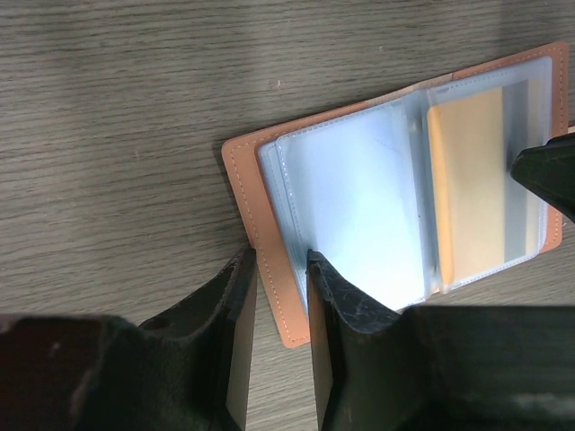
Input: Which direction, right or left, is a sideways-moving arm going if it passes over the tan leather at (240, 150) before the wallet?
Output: right
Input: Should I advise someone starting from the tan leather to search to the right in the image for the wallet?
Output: yes
